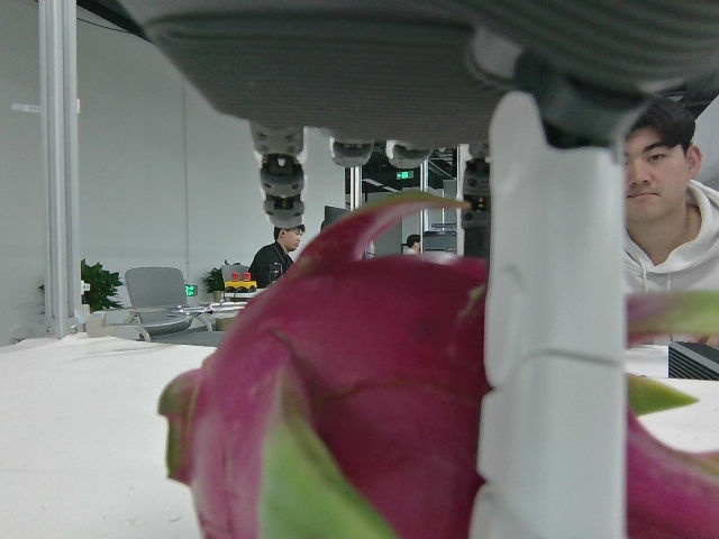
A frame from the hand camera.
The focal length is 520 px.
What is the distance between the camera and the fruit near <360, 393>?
91 mm.
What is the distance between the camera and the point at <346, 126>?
100 mm.
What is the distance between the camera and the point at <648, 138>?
1026 mm.
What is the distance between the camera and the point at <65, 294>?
627 mm.
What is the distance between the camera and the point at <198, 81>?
89 mm.
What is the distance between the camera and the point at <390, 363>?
91 mm.
